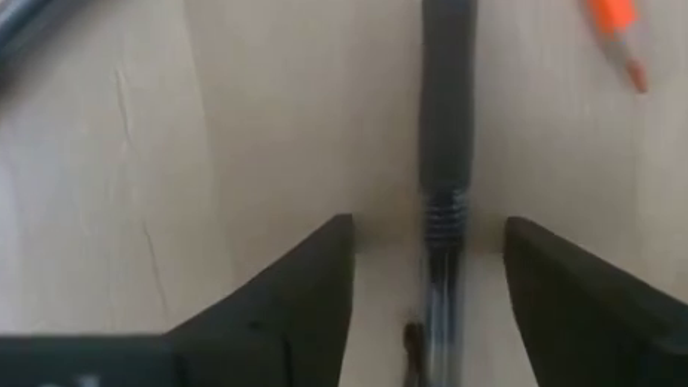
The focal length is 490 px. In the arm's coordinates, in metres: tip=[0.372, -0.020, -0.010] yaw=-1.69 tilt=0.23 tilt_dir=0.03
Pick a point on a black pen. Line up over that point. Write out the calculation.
Black pen: pixel (446, 125)
Spot straight below the gripper: (435, 250)
Error right in the picture ≈ 0.002 m
Error up in the picture ≈ 0.028 m
Picture right, in the arm's axes = (cos(yaw), sin(yaw)) = (cos(-1.69), sin(-1.69)) = (-0.119, -0.993)
Picture up, in the arm's axes = (-sin(yaw), cos(yaw)) = (0.993, -0.119)
Move = error right × picture right + error up × picture up = 0.002 × (-0.119, -0.993) + 0.028 × (0.993, -0.119) = (0.028, -0.005) m
Goal = tip + move = (0.372, -0.020) + (0.028, -0.005) = (0.400, -0.025) m
Length of the move = √(0.028² + (-0.005)²) = 0.028 m
Lined up to begin with (within 0.02 m)? 0.028 ≥ 0.02, so no
